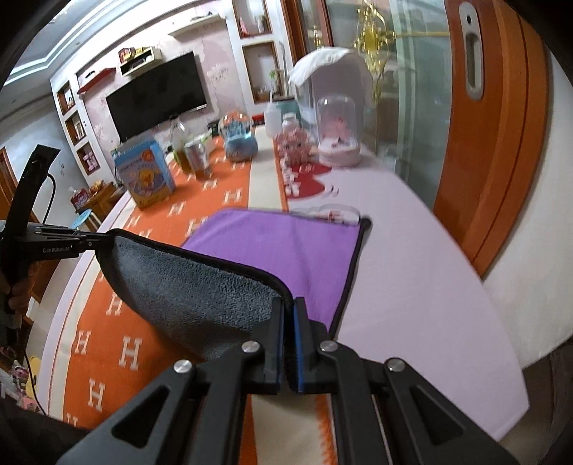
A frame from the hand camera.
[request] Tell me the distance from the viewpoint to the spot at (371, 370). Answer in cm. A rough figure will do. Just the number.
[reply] 7
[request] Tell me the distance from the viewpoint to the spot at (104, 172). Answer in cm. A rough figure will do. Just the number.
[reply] 188
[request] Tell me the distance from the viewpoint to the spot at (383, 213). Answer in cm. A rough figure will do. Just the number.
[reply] 35
